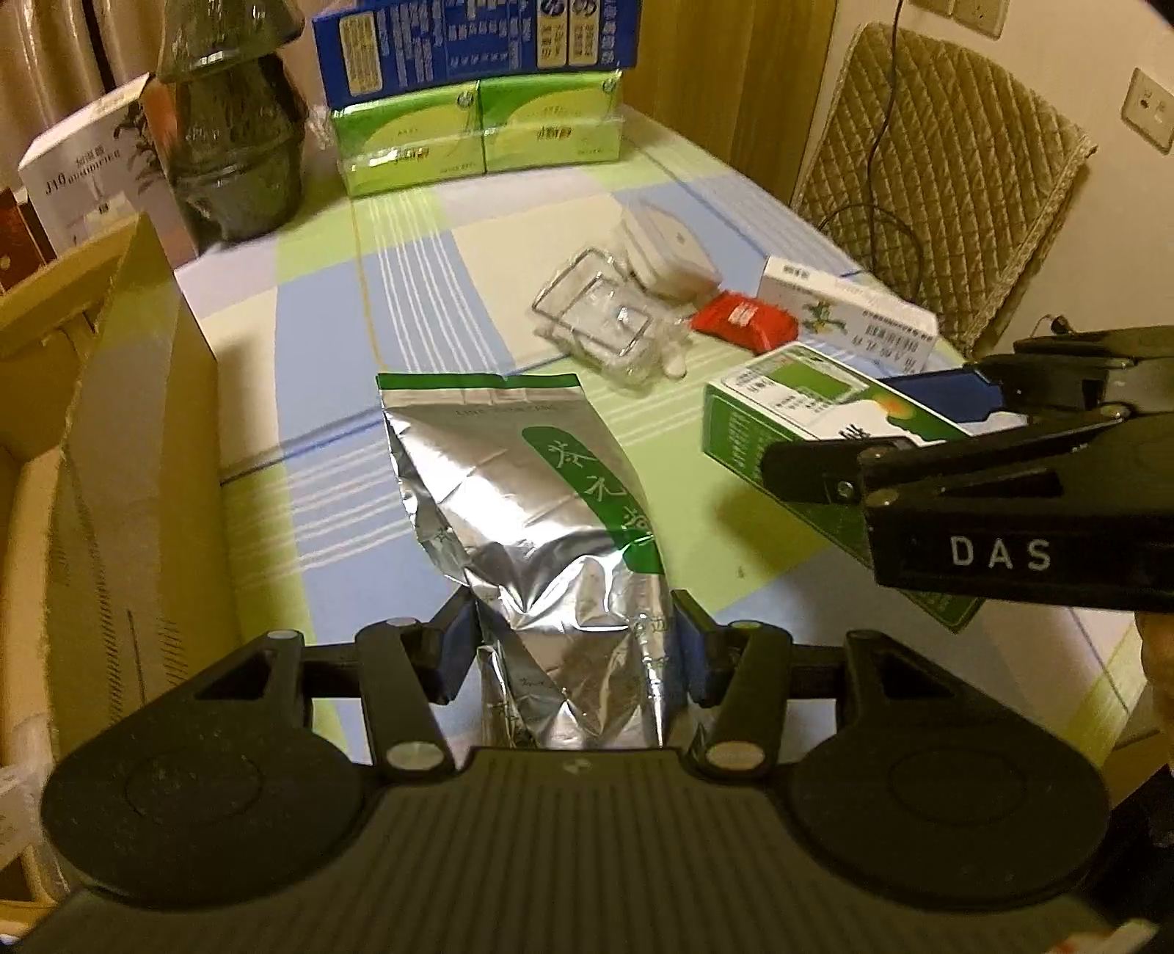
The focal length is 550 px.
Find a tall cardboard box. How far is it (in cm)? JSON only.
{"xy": [116, 597], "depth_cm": 12.1}
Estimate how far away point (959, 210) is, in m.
0.58
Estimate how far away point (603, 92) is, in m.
0.41
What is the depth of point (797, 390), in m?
0.17
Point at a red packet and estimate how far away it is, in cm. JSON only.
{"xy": [748, 323], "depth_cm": 31.6}
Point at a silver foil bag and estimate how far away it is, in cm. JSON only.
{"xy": [523, 498], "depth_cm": 14.1}
